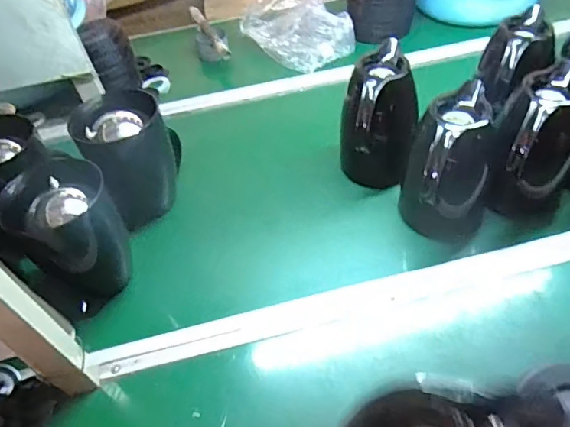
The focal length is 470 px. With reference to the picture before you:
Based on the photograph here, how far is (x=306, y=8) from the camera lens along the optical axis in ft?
3.561

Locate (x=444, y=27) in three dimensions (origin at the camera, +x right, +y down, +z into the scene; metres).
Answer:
(0.384, -0.451, 1.112)

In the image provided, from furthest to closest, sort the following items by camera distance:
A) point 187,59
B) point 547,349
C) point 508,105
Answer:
1. point 187,59
2. point 508,105
3. point 547,349

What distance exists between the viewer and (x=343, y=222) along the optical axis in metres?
0.753

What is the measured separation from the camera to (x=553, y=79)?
2.093 ft

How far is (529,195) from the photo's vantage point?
68.4 cm

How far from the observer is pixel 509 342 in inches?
23.24

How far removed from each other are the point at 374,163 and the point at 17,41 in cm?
67.2

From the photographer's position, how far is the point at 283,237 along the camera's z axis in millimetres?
763

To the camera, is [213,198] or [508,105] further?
[213,198]

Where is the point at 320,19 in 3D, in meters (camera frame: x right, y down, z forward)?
(0.082, -0.444, 1.063)

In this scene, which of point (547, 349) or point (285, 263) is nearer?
point (547, 349)

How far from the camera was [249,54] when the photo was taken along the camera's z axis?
115.2cm

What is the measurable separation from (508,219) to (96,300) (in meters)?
0.628

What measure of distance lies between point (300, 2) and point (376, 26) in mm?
201

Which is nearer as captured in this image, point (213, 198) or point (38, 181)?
point (38, 181)

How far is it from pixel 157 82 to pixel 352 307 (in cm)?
69.0

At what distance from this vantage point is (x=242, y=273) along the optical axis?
75.2 centimetres

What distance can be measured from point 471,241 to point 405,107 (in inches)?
9.19

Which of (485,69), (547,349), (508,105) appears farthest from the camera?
(485,69)

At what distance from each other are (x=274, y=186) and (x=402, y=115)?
0.261 metres

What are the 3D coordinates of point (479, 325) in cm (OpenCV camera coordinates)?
(25.8, 14.9, 61.0)

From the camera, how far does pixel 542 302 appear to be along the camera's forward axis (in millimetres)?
616
